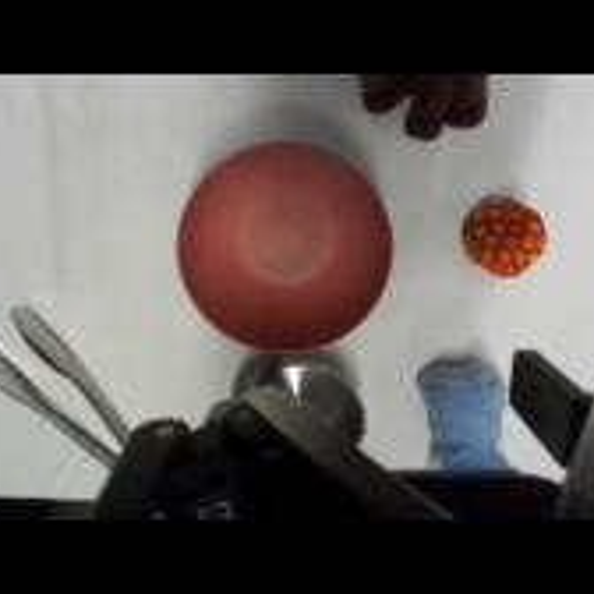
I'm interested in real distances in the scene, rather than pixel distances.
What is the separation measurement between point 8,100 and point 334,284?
310mm

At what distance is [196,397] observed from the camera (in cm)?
45.4

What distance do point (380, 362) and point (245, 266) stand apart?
17.0cm

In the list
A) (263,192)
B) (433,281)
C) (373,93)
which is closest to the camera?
(373,93)

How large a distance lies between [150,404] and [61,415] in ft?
0.303

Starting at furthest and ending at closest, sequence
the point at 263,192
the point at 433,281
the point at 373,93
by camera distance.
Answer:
the point at 433,281, the point at 263,192, the point at 373,93

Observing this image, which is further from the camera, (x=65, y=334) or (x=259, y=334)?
(x=65, y=334)

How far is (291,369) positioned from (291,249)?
0.398 feet

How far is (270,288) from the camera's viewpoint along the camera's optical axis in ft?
1.345

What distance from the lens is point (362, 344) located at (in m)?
0.435

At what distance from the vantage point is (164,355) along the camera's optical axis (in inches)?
17.21

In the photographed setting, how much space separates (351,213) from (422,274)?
0.317 ft

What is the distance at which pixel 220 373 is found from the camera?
445 mm

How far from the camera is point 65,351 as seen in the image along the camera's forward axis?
0.434 meters

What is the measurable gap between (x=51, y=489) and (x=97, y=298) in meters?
0.242

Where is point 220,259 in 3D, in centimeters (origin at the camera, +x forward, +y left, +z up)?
(38.8, 6.8, 3.3)

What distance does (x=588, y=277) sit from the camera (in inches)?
16.28

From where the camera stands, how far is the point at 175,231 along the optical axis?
396mm

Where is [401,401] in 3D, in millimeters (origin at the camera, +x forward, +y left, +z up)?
(458, -113, -113)

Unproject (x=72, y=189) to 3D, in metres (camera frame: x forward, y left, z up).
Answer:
(0.382, 0.196, 0.094)

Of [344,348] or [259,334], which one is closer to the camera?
[259,334]

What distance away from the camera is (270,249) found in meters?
0.400
